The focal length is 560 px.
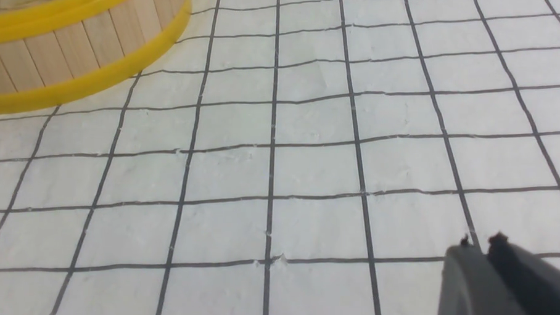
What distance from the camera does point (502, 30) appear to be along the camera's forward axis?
384mm

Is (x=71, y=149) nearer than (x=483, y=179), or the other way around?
(x=483, y=179)

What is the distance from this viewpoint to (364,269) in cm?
25.9

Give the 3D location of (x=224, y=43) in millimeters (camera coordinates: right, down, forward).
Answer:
(-41, -84, 409)

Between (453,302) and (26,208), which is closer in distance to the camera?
(453,302)

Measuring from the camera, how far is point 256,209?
0.29m

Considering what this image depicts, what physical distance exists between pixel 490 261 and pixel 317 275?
6.39 inches

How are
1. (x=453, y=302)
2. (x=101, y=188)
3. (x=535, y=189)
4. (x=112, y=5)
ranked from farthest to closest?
(x=112, y=5) > (x=101, y=188) > (x=535, y=189) > (x=453, y=302)

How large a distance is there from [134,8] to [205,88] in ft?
0.23

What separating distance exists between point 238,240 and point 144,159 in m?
0.09

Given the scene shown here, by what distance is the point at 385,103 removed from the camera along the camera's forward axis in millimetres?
341

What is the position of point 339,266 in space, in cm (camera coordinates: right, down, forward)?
(2.8, 5.1, 26.1)

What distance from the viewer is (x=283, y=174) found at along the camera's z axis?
1.009 feet

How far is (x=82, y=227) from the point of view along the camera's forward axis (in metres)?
0.30

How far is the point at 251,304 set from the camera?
252 millimetres

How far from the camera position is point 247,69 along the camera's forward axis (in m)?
0.38

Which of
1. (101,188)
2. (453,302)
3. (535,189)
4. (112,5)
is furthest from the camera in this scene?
(112,5)

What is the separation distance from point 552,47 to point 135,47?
27.6 centimetres

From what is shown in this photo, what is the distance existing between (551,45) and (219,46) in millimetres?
223

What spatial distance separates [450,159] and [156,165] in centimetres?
16.4

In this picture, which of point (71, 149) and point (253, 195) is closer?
point (253, 195)

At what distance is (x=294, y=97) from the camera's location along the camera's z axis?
35.5 centimetres

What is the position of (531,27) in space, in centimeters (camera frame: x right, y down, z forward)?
(16.9, -8.8, 38.3)
